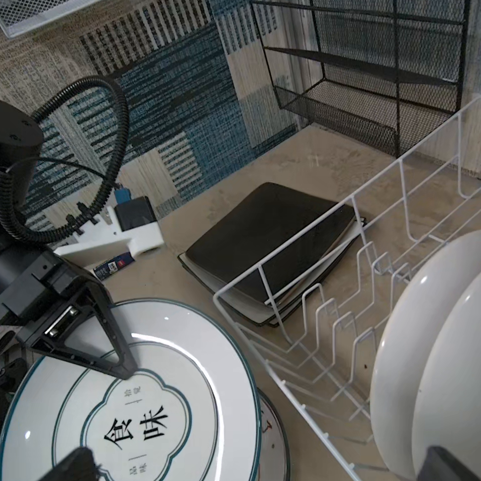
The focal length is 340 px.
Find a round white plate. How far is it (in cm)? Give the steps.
Location: (445, 276)
Edge pixels: (379, 450), (477, 230)
Size in pixels = sqrt((477 - 379)^2 + (450 - 230)^2) = 241 px
True size: about 15.6 cm
Depth = focal length * true size / size in pixels = 340 * 15.6 / 241 = 22.0 cm
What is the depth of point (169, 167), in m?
0.74
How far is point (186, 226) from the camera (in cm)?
66.7
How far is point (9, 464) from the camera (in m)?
0.26
